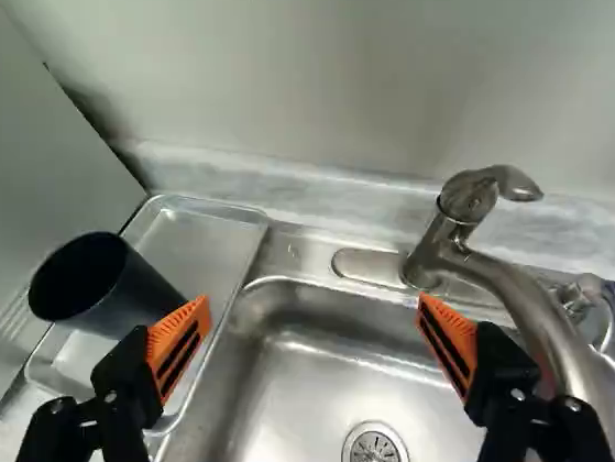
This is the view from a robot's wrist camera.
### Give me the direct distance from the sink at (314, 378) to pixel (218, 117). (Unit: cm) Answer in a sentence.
Measured in 3D, the distance from the sink at (314, 378) to pixel (218, 117) is 49 centimetres.

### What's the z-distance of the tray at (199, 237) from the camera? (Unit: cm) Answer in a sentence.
The distance from the camera to the tray at (199, 237) is 46 centimetres.

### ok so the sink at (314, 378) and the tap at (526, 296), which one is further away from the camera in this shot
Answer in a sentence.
Given the sink at (314, 378) and the tap at (526, 296), the farther one from the lens is the sink.

